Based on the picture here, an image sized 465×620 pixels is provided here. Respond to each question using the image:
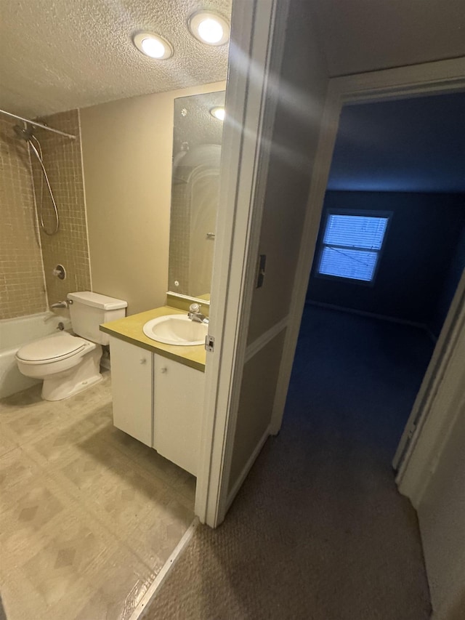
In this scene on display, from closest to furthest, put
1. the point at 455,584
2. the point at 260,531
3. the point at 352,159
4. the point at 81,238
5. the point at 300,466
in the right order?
1. the point at 455,584
2. the point at 260,531
3. the point at 300,466
4. the point at 81,238
5. the point at 352,159

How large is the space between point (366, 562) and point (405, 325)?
4.34 meters

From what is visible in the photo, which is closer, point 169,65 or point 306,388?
point 169,65

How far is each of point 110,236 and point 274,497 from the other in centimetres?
210

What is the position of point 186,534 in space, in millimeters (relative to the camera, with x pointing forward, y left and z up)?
(1081, 211, -1027)

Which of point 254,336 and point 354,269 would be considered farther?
point 354,269

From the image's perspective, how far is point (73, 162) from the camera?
192 cm

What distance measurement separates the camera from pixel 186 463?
1261mm

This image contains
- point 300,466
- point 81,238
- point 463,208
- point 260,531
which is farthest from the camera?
point 463,208

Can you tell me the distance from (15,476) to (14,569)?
1.53ft

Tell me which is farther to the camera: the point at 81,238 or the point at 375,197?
the point at 375,197

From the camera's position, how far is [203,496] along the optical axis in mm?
1064

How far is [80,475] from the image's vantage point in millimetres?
1311

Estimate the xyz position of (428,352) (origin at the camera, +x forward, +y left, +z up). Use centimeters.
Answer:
(333, -276, -59)

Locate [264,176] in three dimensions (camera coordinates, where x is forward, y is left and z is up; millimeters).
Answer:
(726, -99, 411)

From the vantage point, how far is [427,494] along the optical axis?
1204 mm

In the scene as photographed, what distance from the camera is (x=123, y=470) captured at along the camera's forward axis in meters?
1.36

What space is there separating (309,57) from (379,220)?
4317 millimetres

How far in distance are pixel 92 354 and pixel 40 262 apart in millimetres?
1171

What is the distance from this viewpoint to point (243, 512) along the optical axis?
46.5 inches

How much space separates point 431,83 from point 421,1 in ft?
1.15

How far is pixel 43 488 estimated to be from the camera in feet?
4.01

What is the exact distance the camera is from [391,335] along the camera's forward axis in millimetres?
3861
